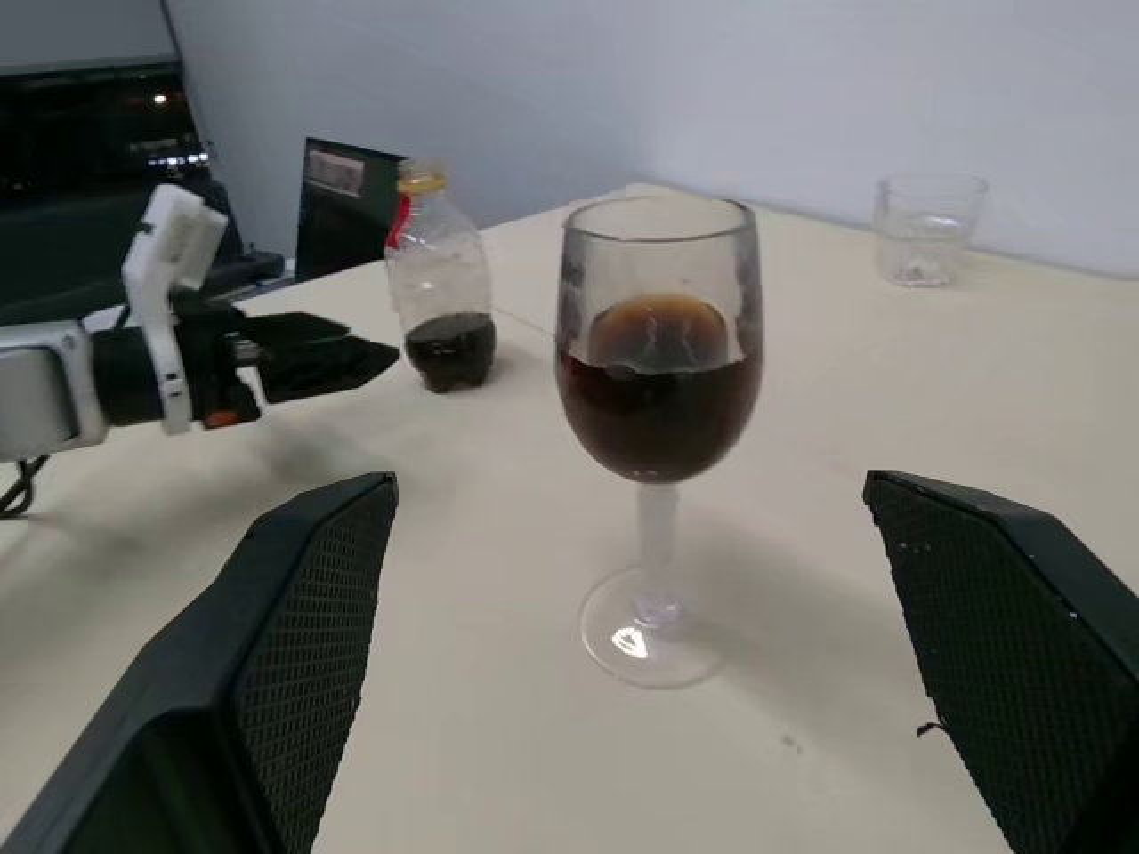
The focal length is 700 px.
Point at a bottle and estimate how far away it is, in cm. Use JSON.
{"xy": [436, 258], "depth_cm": 45.0}
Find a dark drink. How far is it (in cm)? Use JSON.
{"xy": [452, 346], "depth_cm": 47.3}
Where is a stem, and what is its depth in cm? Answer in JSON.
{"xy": [654, 604], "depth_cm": 30.4}
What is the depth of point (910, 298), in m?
0.588
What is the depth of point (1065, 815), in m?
0.064
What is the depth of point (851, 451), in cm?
40.3
